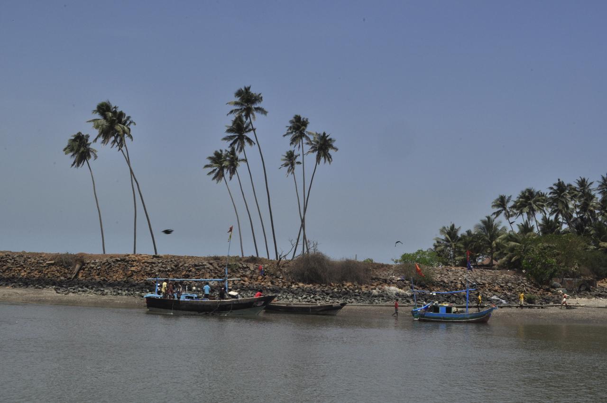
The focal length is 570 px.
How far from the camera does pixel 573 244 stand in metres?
66.8

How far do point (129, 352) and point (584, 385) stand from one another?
21884 mm

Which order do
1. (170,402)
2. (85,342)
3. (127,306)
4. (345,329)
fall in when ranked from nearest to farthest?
(170,402) → (85,342) → (345,329) → (127,306)

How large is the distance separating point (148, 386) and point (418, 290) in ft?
119

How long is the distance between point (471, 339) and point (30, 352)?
1089 inches

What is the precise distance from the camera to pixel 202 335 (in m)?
36.6

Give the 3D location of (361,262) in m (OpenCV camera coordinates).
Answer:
(6.88, 7.27, 67.50)

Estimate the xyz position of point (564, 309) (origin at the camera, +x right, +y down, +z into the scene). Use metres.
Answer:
(25.34, 10.54, 55.00)

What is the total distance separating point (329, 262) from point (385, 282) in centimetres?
690

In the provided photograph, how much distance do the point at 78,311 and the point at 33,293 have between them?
612 inches

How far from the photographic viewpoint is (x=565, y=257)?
219ft

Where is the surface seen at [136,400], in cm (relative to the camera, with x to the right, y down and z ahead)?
(-593, 706, 2006)

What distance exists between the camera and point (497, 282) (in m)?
66.9

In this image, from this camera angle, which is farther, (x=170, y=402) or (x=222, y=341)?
(x=222, y=341)

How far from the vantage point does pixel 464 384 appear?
24.5 m

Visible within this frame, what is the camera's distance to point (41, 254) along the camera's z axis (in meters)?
71.9

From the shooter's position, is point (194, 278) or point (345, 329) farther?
point (194, 278)

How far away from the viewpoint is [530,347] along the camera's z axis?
35.6 metres

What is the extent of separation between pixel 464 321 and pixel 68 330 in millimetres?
31476

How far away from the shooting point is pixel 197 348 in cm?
3162

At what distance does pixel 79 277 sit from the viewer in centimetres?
6575

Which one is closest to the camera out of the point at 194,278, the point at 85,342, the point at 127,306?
the point at 85,342

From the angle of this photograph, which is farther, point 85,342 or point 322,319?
point 322,319
